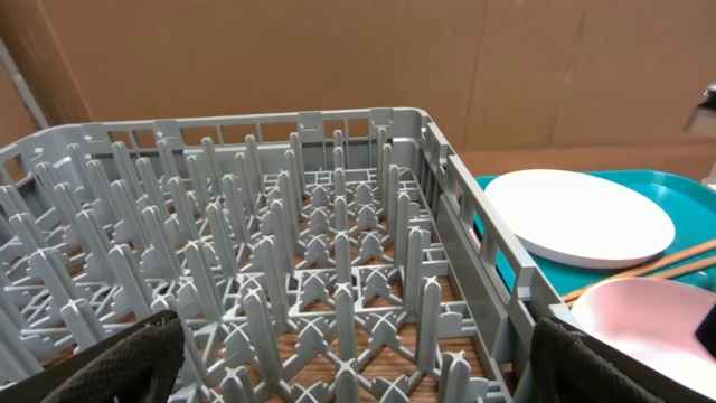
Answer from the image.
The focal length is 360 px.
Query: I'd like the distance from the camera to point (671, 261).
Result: It's 346 mm away.
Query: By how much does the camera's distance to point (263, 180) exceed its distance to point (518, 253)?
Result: Something like 249 mm.
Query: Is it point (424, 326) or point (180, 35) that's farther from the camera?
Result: Point (180, 35).
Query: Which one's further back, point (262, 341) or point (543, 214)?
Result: I'd go with point (543, 214).
